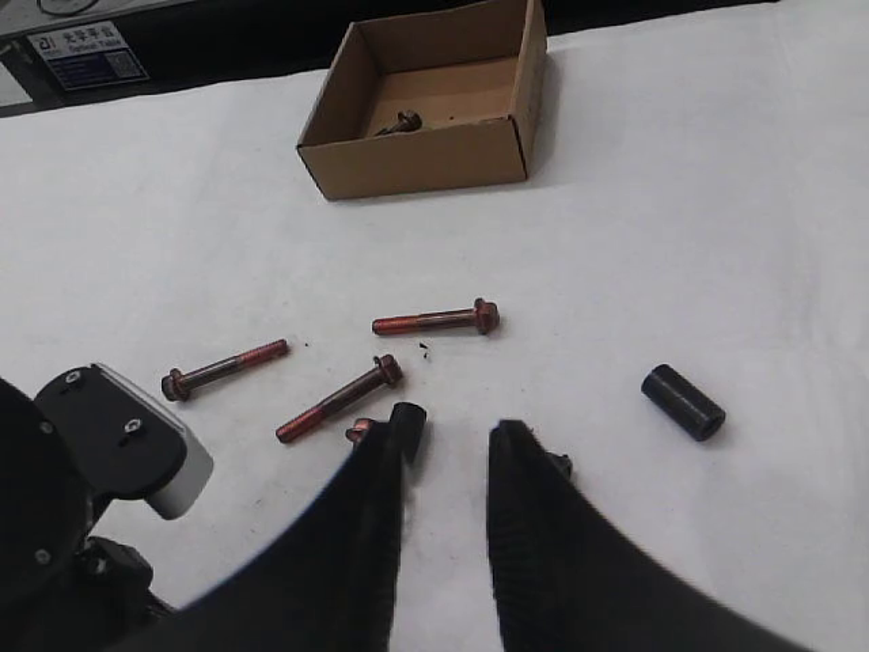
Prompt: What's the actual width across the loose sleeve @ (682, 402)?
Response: It measures about 1.8 cm.

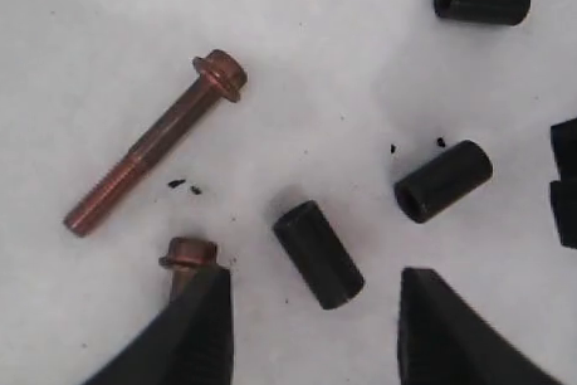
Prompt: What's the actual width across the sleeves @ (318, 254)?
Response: It measures about 1.7 cm.

